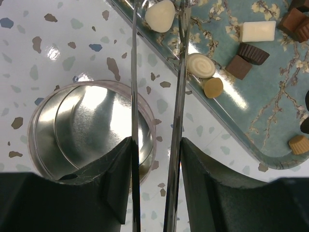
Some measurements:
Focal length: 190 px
what's the real distance the spot at pixel column 207, row 122 to the open round tin at column 73, row 125
(in centimetres) Digits only. 18.2
Find the depth of the spot at pixel column 207, row 122. (in centimetres) Digits only. 26.0
What's the range from the camera to the spot at pixel column 216, row 112 in centimetres? Digits only. 25.1
which of the spot at pixel column 47, row 100 and the spot at pixel column 213, row 48 does the camera see from farther away spot at pixel column 213, row 48
